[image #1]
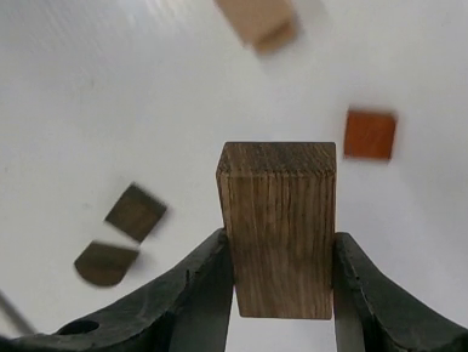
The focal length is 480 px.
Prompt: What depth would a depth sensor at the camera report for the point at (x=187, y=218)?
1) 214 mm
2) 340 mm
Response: 2

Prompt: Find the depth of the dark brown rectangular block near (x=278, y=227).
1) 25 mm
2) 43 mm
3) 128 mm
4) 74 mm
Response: 3

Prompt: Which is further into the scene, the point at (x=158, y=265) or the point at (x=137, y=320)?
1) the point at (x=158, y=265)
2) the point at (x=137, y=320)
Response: 1

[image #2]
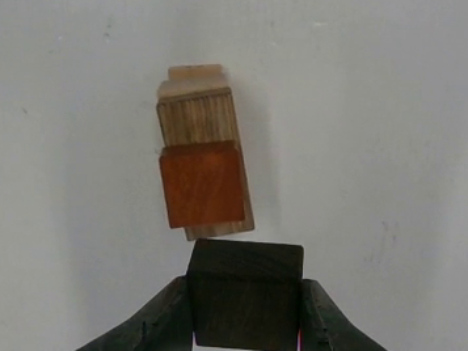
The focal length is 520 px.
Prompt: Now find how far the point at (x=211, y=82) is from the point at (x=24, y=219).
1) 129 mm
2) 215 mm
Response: 1

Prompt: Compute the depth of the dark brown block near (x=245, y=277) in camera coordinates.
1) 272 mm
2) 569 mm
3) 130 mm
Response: 3

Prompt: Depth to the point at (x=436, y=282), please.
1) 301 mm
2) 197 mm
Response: 1

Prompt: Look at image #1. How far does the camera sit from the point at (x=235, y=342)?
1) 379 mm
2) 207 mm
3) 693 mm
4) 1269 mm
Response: 1

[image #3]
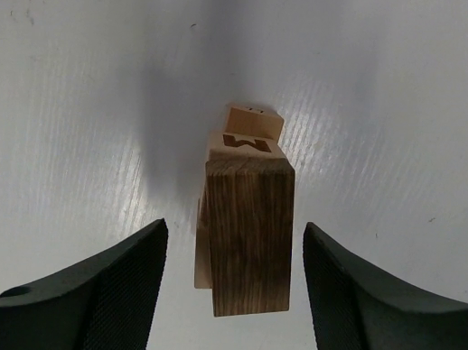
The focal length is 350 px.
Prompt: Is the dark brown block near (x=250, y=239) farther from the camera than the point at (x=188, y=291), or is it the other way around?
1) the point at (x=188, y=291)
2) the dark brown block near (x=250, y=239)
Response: 1

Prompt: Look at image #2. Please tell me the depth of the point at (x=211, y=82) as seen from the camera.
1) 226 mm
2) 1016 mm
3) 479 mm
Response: 1

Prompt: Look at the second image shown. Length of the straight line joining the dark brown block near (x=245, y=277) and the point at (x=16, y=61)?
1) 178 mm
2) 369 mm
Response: 1

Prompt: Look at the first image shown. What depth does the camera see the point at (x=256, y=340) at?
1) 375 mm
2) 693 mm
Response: 1

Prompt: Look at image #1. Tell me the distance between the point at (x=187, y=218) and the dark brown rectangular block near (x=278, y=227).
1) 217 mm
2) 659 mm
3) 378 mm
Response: 1

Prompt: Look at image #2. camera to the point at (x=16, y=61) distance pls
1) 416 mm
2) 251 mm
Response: 2

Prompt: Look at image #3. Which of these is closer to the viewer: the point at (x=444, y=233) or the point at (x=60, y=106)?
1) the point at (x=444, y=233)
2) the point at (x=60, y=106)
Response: 2

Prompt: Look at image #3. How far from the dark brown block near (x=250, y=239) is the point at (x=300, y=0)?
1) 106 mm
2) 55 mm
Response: 1

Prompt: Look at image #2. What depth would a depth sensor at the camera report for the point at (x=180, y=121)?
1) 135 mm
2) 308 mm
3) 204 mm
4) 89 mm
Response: 3

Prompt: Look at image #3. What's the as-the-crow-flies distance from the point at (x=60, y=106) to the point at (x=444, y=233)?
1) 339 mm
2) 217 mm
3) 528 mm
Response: 2

